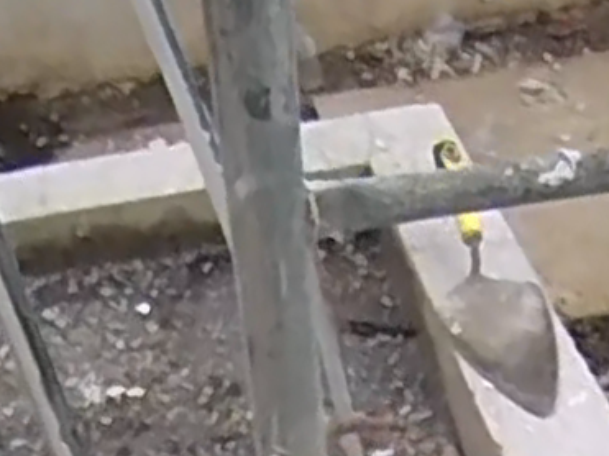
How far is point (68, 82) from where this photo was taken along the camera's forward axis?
2.77m

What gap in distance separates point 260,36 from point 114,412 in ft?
2.48

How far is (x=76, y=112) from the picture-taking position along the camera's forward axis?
276.6cm

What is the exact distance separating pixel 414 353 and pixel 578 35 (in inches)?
72.11

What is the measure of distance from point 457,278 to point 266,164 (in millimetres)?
635

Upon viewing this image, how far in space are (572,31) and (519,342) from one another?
6.346 feet

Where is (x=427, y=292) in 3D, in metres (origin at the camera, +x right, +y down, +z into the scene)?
(0.124, 0.065, 1.175)

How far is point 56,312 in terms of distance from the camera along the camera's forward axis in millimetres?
1364

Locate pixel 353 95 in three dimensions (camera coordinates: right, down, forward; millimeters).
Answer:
(113, -304, 2686)

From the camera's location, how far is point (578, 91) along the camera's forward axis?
2631 mm

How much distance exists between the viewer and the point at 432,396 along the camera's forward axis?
1188 millimetres

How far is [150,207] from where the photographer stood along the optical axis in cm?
137.1

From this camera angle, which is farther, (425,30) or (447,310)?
(425,30)

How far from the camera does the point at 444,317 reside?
114.9cm

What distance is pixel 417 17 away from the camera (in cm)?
286.6

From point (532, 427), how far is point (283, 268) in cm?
46.8

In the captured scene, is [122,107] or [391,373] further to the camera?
[122,107]

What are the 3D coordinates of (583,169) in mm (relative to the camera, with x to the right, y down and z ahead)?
(147, -31, 614)

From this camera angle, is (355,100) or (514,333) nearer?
(514,333)

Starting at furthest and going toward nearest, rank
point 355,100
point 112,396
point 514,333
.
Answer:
point 355,100 > point 112,396 > point 514,333

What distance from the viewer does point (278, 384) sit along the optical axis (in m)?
0.66

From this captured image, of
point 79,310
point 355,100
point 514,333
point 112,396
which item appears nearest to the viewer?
point 514,333

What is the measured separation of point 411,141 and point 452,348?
347 millimetres
